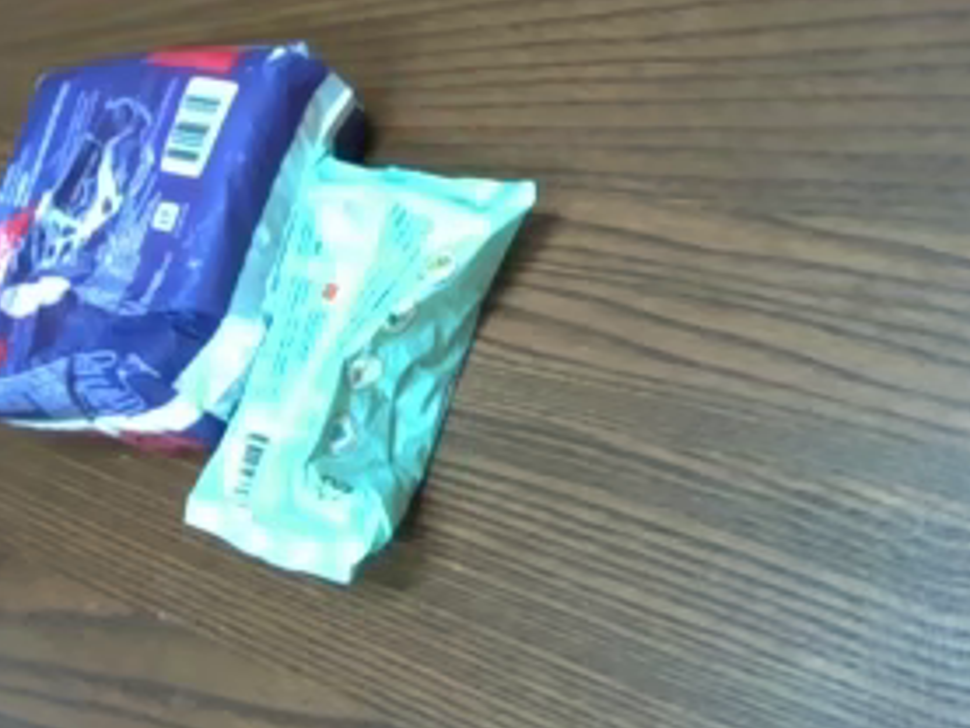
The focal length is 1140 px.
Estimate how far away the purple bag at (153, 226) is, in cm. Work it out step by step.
Physical size ≈ 12.9 cm
Edges: (67, 429), (229, 49)
Apparent size = √((229 - 67)² + (429 - 49)²) = 413 px
Distance = focal length × physical size / apparent size = 1140 × 12.9 / 413 = 35.6 cm
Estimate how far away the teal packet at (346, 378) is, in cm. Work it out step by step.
Physical size ≈ 12.1 cm
Edges: (274, 560), (427, 176)
Apparent size = √((427 - 274)² + (560 - 176)²) = 413 px
Distance = focal length × physical size / apparent size = 1140 × 12.1 / 413 = 33.4 cm
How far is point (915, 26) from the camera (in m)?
0.313
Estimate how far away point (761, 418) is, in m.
0.297
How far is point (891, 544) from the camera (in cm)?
27.2
